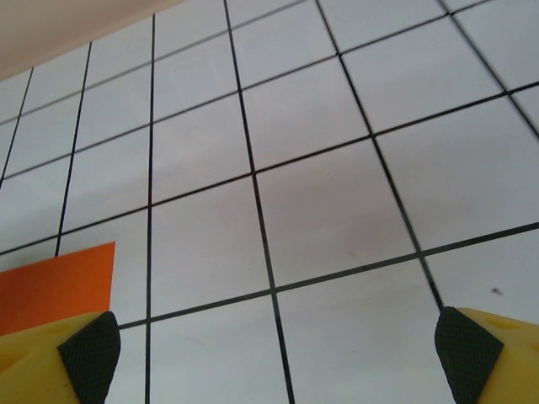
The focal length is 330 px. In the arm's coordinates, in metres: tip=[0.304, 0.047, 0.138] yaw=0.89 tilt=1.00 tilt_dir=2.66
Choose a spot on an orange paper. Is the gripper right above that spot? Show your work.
Orange paper: pixel (70, 285)
Where the gripper would land: (339, 361)
Error right in the picture: about -0.223 m
Error up in the picture: about 0.064 m
Picture right, in the arm's axes = (cos(yaw), sin(yaw)) = (cos(0.89), sin(0.89)) = (0.629, 0.777)
Picture up, in the arm's axes = (-sin(yaw), cos(yaw)) = (-0.777, 0.629)
Move = error right * picture right + error up * picture up = -0.223 * (0.629, 0.777) + 0.064 * (-0.777, 0.629) = (-0.190, -0.133) m
Goal = tip + move = (0.304, 0.047) + (-0.190, -0.133) = (0.114, -0.086) m
Distance to move = sqrt((-0.190)^2 + (-0.133)^2) = 0.232 m
Lined up (within 0.02 m)? 0.232 >= 0.02, so no
